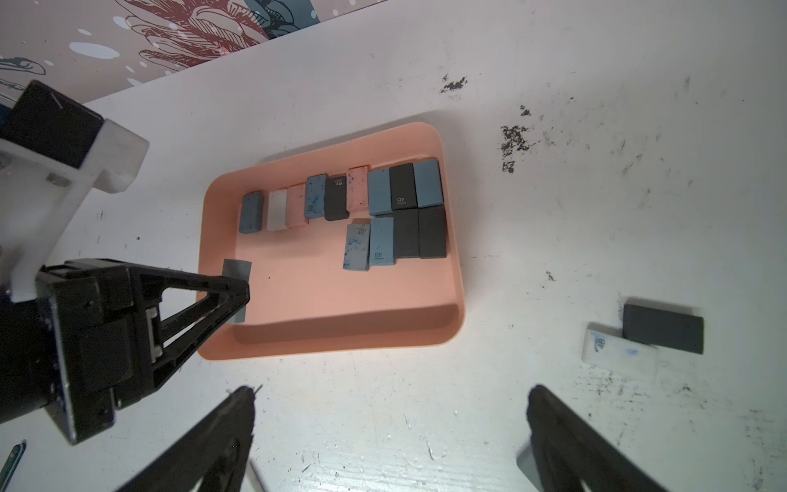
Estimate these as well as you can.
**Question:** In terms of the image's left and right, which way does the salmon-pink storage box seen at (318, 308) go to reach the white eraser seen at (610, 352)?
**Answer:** Right.

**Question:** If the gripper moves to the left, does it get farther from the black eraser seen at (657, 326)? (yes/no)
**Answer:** Yes.

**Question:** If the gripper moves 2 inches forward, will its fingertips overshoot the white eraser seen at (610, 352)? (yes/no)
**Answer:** No.

